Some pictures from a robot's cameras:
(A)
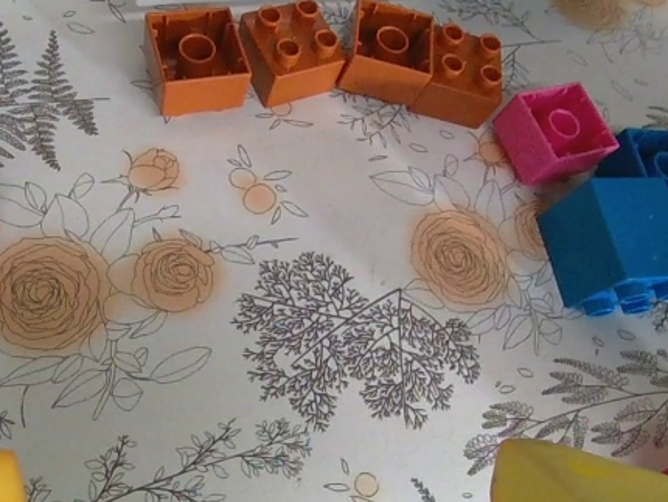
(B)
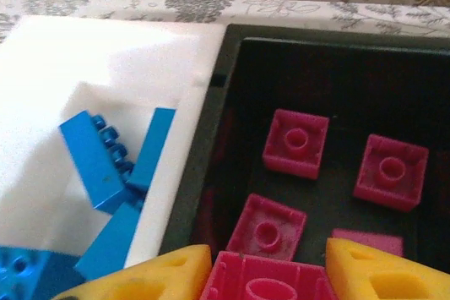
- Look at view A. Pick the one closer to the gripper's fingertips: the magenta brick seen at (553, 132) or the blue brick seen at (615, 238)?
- the blue brick
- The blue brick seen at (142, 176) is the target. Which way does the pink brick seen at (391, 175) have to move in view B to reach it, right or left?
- left
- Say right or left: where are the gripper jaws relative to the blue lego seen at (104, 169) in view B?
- right
